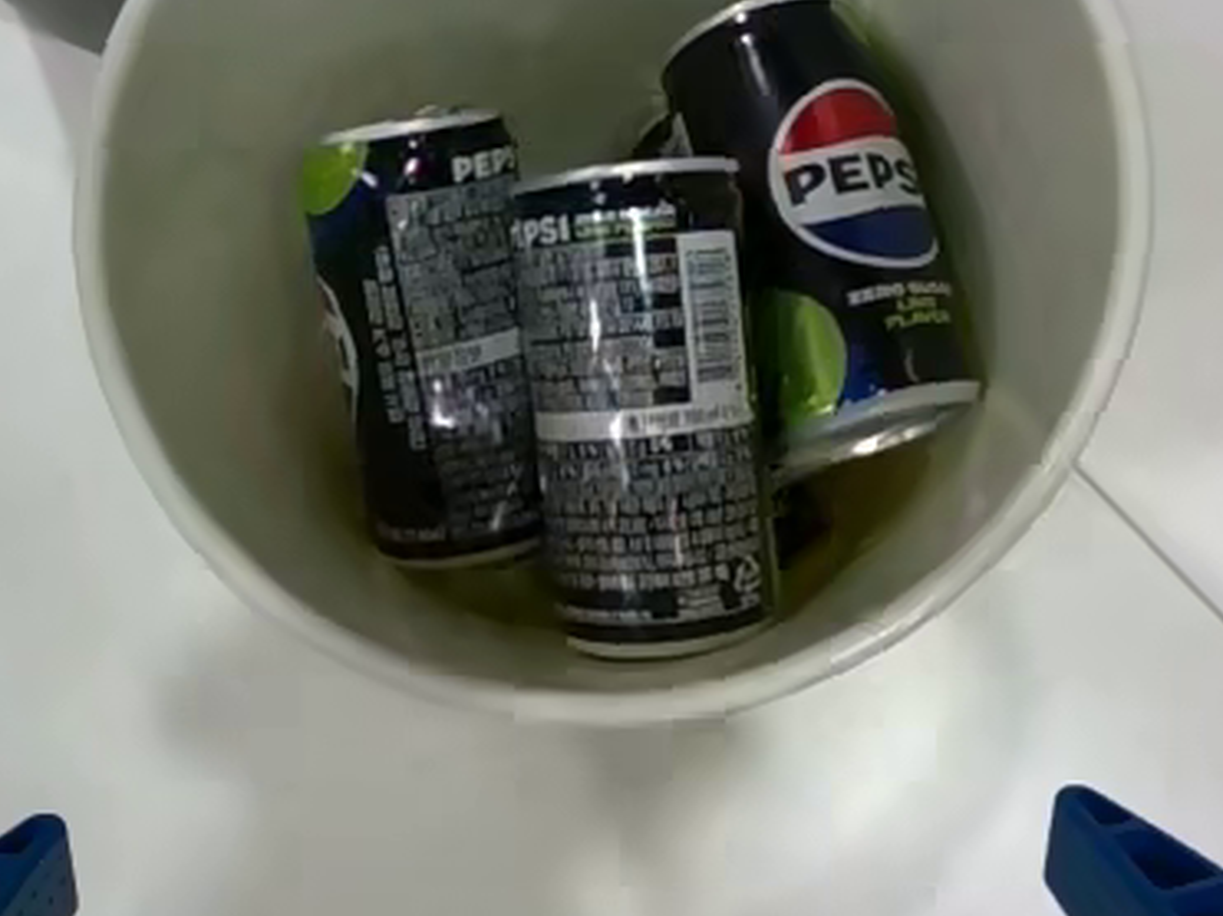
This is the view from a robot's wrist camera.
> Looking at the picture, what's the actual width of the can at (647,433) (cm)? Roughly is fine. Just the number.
5
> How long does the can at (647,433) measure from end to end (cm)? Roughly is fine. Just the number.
10
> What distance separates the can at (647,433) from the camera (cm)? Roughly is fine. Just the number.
27
